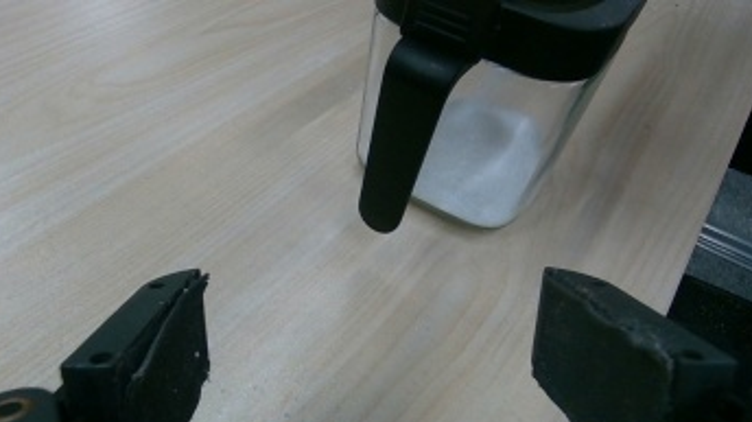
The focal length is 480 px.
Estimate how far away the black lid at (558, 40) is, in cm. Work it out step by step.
Real span ≈ 3.6 cm
Edges: (488, 40), (619, 40)
Span in pixels = 619 − 488 = 131 px
Distance from the camera = focal length × real span ÷ span in pixels = 480 × 3.6 ÷ 131 = 13.2 cm
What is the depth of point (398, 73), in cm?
12.3
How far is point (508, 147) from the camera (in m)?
0.154
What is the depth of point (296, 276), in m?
0.169
